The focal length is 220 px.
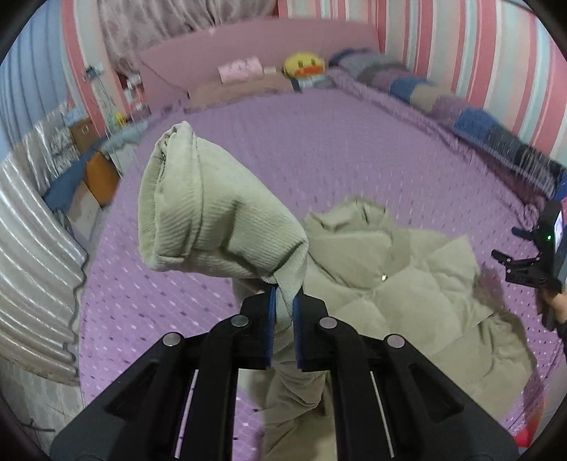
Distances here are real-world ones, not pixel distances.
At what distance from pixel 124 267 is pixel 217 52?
148.4 centimetres

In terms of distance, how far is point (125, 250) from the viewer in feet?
1.575

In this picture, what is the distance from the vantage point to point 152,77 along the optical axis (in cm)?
109.9

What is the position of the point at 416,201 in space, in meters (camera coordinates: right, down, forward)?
(0.361, -0.072, 0.518)

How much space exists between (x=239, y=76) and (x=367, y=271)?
1426 mm

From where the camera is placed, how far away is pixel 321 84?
120.1cm

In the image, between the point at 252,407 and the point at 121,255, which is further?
the point at 121,255

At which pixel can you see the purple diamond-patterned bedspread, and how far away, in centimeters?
[319,149], 69.2 centimeters

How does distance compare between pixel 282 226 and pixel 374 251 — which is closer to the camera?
pixel 282 226

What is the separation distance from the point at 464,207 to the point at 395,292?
44.2cm

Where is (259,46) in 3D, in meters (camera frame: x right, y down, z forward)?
(-0.178, -1.277, 1.145)

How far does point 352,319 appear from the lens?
0.286m

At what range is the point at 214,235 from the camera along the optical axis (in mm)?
101

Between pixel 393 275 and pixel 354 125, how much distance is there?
2.298ft

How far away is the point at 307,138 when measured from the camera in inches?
29.27

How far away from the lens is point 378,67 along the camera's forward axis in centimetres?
101.2

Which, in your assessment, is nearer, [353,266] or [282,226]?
[282,226]

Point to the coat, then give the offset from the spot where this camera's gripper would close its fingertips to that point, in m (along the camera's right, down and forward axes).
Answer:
(407, 283), offset (0.203, 0.058, 0.179)

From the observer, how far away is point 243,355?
66mm
